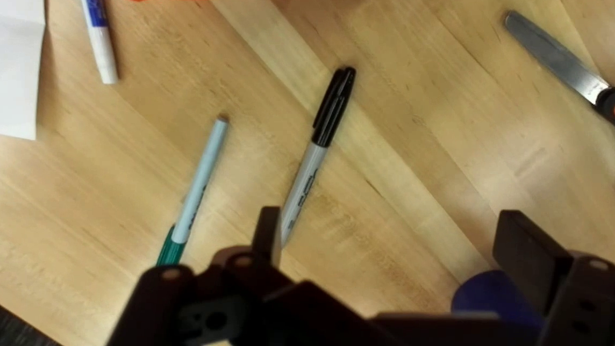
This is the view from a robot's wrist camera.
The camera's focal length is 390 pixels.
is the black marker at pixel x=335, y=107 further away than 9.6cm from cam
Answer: yes
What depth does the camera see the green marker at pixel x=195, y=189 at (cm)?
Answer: approximately 25.3cm
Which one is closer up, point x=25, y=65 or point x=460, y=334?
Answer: point x=460, y=334
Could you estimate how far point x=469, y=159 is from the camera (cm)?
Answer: approximately 26.8cm
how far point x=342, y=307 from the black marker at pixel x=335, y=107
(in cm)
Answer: approximately 16.8cm
